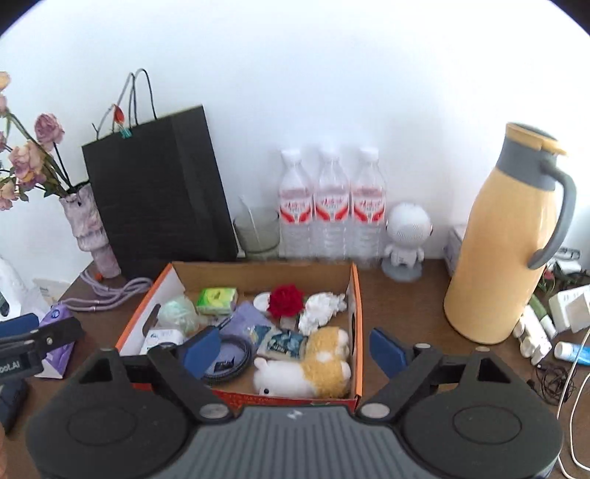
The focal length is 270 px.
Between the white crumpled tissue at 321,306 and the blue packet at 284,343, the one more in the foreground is the blue packet.
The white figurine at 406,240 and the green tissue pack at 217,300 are 33.8 centimeters apart.
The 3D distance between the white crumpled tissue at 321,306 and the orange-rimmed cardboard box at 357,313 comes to 7.8 centimeters.
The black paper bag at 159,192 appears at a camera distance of 40.4 centimeters.
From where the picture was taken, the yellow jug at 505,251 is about 26.7 centimeters away.
